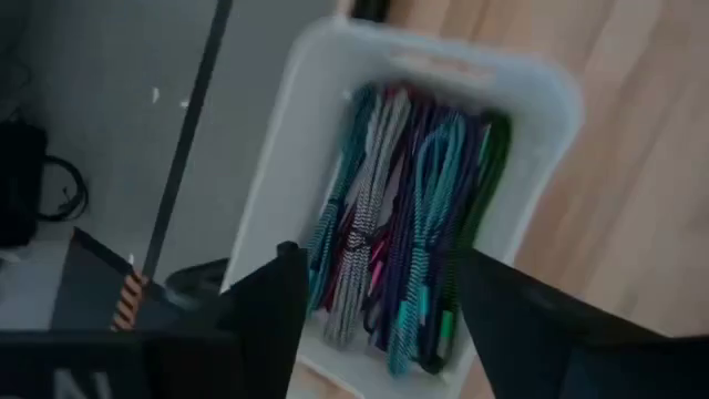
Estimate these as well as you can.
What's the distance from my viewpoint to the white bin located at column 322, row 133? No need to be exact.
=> 21 cm
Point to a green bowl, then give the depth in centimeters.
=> I don't see a green bowl.
